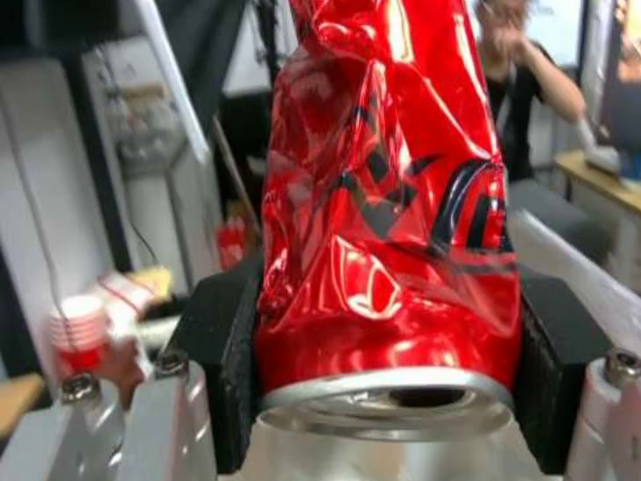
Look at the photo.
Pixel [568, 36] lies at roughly 2.262 meters from the camera.
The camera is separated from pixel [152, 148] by 1.670 meters.
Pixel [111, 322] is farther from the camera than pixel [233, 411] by 0.913 meters.
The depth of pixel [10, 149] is 0.899 meters.
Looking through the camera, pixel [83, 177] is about 1.199 meters away.
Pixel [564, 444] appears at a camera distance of 0.092 meters.
